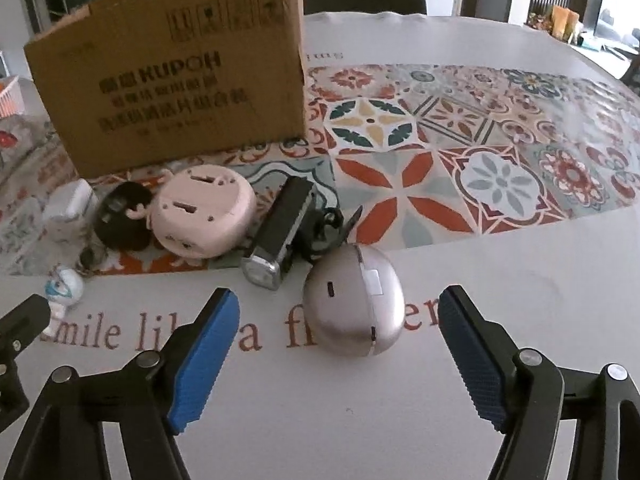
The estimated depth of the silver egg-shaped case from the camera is 15.2 cm.
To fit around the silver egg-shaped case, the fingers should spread 5.1 cm.
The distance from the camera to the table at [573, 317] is 16.5 cm.
